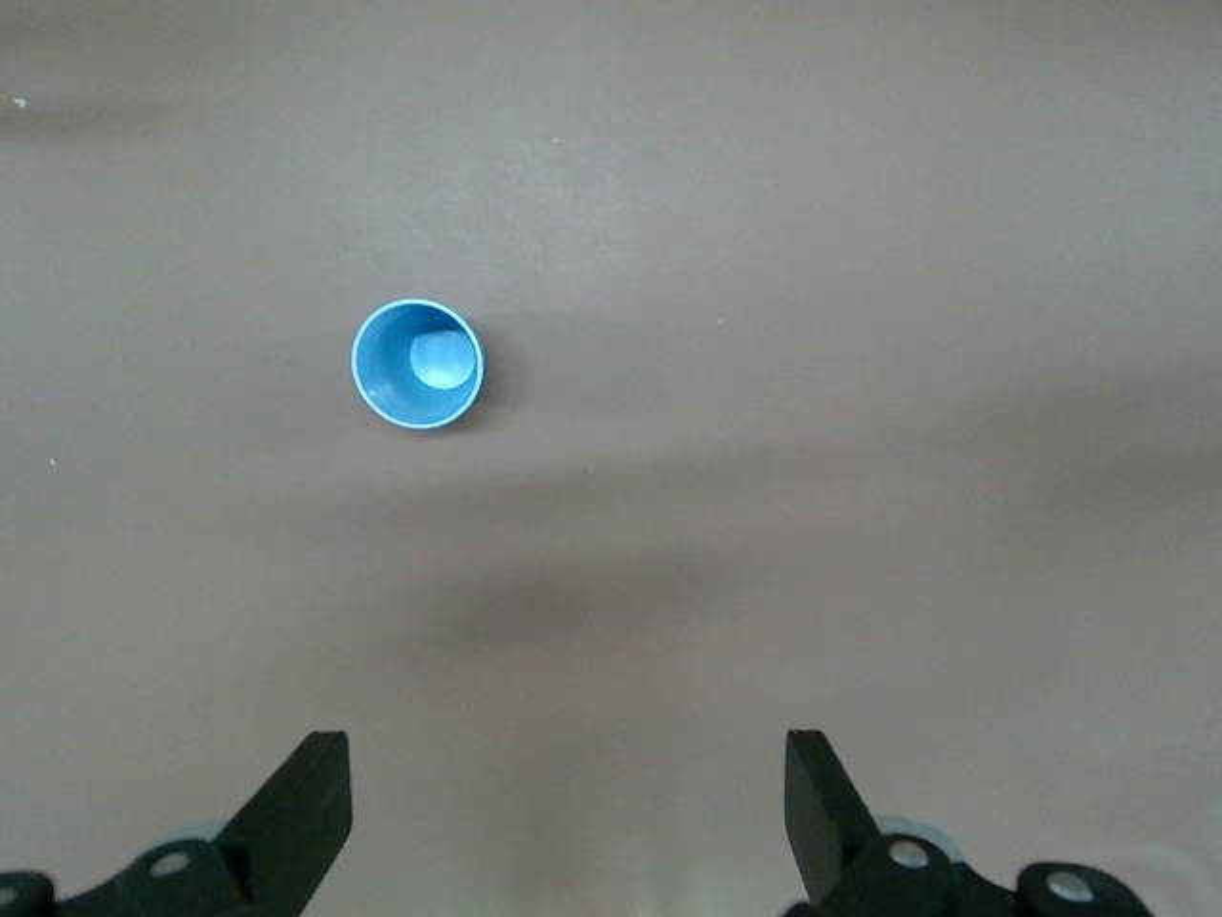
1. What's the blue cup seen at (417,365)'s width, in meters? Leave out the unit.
0.091
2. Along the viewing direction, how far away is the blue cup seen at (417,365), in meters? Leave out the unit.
0.544
